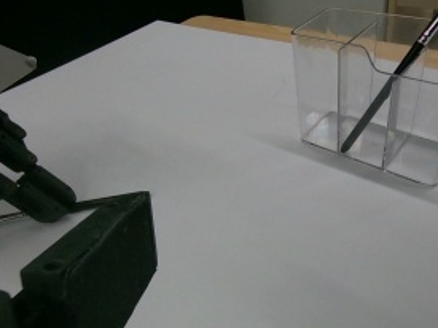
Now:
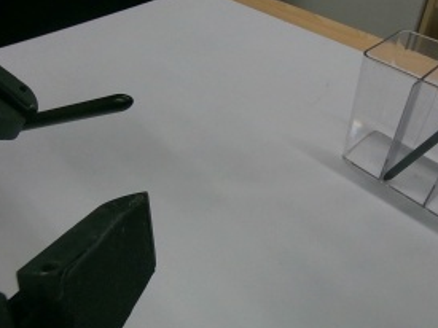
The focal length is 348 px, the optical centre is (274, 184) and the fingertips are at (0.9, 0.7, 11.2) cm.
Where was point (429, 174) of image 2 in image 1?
[379, 136]
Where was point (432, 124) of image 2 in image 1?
[368, 87]
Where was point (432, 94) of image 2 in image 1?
[358, 55]
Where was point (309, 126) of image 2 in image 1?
[268, 120]
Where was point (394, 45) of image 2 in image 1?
[320, 21]
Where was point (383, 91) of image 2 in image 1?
[316, 65]
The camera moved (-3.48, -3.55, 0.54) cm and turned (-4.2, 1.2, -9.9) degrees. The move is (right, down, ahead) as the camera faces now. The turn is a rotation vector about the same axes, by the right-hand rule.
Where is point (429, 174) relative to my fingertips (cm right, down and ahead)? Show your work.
Same point in image 1: (379, 136)
Lens distortion: small
With the camera's turn undone = (379, 136) rotated by (4.2, -1.2, 9.9) degrees = (381, 129)
Shift in x = 381 − 429 = -48 px
Pixels from centre = 381 − 274 = 107 px
Depth = (focal length × move right − pixels from centre × move ahead) / shift = (348 × (-3.48) − 107 × 0.54) / (-48) = (-1211.04 − 57.78) / (-48) = -1268.82 / (-48) = 26.4 cm
Right of the camera = (x − centre x) × depth / focal length = (429 − 274) × 26.4 / 348 = 11.8 cm
Down from the camera = (y − centre y) × depth / focal length = (174 − 184) × 26.4 / 348 = -0.8 cm
From the fingertips = (right, down, depth) − fingertips = (11.8, -0.8, 26.4) − (0.9, 0.7, 11.2) = (10.9, -1.5, 15.2) cm
Is that point where the fingertips would close? no
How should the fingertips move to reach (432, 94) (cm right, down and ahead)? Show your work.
Same point in image 1: (358, 55)
Lens distortion: small
With the camera's turn undone = (358, 55) rotated by (4.2, -1.2, 9.9) degrees = (376, 42)
Shift in x = 376 − 432 = -56 px
Pixels from centre = 376 − 274 = 102 px
Depth = (focal length × move right − pixels from centre × move ahead) / shift = (348 × (-3.48) − 102 × 0.54) / (-56) = (-1211.04 − 55.08) / (-56) = -1266.12 / (-56) = 22.6 cm
Right of the camera = (x − centre x) × depth / focal length = (432 − 274) × 22.6 / 348 = 10.3 cm
Down from the camera = (y − centre y) × depth / focal length = (94 − 184) × 22.6 / 348 = -5.8 cm
From the fingertips = (right, down, depth) − fingertips = (10.3, -5.8, 22.6) − (0.9, 0.7, 11.2) = (9.4, -6.5, 11.4) cm
Is that point where the fingertips would close? no
